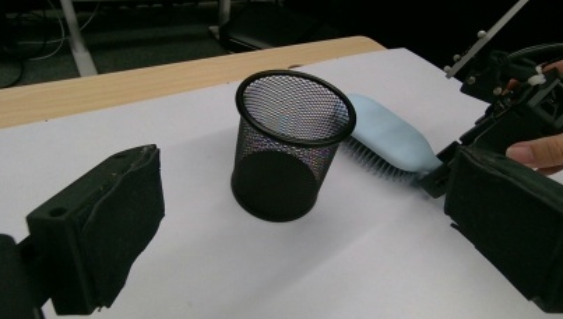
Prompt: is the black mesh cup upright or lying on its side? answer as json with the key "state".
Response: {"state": "upright"}

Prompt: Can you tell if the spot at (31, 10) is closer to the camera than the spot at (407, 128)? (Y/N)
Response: N.

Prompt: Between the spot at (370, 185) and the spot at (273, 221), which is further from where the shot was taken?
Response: spot at (370, 185)

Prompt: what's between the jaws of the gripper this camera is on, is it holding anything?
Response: nothing, its jaws are open

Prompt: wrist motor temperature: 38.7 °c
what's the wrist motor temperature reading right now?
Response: the wrist motor is reading 38.7 °c.

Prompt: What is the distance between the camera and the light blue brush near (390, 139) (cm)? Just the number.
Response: 31.0

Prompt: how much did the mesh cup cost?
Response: i can't tell its price from a photo.

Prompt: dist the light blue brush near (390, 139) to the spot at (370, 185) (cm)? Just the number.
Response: 5.2

